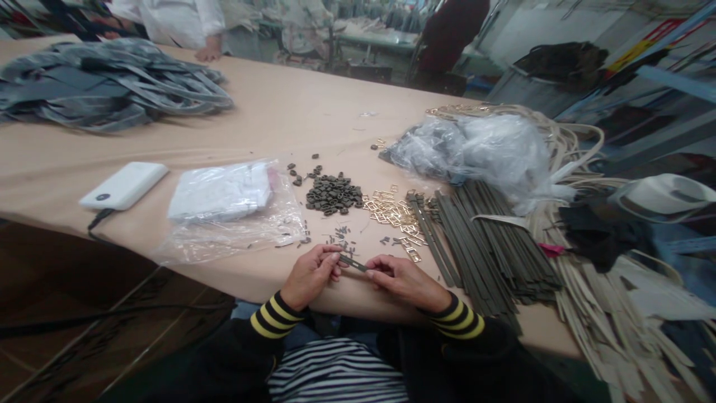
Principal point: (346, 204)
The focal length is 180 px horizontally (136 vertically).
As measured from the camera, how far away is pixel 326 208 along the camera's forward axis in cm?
37.7

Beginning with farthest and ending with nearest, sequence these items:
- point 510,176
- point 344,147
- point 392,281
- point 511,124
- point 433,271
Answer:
point 344,147
point 510,176
point 511,124
point 433,271
point 392,281

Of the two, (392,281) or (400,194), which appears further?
(400,194)

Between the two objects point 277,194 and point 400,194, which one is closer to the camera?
point 277,194

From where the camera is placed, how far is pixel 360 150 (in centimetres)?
54.0

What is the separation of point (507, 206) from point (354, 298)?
1.331 feet

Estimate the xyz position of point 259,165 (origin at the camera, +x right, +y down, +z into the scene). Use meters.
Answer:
(-0.193, -0.114, 0.394)

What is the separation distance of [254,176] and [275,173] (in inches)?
1.78

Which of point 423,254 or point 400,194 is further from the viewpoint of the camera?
point 400,194

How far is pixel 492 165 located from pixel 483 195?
0.095 metres

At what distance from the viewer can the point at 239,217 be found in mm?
348

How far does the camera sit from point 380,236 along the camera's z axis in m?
0.355

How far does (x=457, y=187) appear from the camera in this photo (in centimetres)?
44.3

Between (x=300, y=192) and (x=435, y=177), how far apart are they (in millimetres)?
355

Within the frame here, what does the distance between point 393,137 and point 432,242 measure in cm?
47.5

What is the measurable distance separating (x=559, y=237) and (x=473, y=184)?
0.670 ft

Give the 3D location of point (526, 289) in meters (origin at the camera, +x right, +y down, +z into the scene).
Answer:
(0.301, 0.191, 0.298)

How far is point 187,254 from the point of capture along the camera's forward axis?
28.7 centimetres

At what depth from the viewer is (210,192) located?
1.102ft

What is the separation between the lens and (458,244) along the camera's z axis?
0.357m

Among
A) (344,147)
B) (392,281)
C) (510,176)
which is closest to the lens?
(392,281)

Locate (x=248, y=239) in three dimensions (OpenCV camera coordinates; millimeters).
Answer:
(-181, 86, 327)

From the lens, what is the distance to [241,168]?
1.255ft
